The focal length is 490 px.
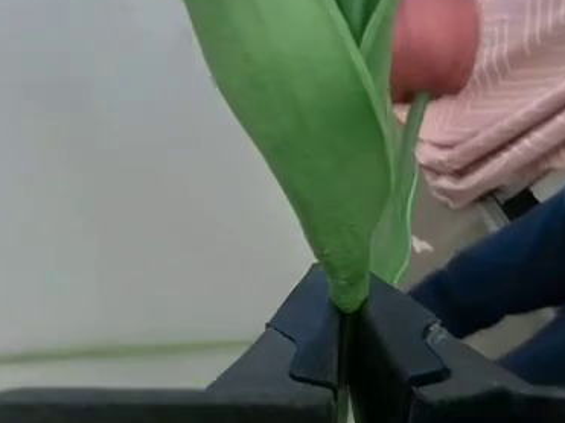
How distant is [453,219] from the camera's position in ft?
6.644

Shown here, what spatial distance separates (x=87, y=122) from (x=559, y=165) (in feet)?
5.986

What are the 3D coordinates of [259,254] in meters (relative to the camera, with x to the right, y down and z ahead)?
(-0.018, 0.036, 0.406)

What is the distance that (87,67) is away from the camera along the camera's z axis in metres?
0.429

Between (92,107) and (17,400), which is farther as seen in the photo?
(92,107)

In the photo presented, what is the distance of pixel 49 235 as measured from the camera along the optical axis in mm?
336

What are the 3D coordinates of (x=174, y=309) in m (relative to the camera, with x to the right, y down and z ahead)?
(-0.075, 0.069, 0.348)

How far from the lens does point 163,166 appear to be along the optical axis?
1.343 feet

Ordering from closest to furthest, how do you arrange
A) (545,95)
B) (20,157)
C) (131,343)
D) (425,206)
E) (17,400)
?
(17,400), (131,343), (20,157), (545,95), (425,206)

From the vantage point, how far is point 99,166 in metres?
0.383

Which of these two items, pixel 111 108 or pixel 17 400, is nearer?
pixel 17 400

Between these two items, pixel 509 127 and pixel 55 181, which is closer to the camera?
pixel 55 181

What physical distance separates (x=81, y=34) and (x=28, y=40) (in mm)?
47

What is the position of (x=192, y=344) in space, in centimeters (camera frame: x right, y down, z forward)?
(-6.1, 9.1, 34.1)

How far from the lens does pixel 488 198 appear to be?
2.109 m

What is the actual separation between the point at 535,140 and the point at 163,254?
1.747 meters

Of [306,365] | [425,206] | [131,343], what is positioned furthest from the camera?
[425,206]

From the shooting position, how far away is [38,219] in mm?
338

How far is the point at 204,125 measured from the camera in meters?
0.457

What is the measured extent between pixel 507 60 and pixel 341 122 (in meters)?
2.034

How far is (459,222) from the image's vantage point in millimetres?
2039

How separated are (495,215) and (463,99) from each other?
50.9 centimetres
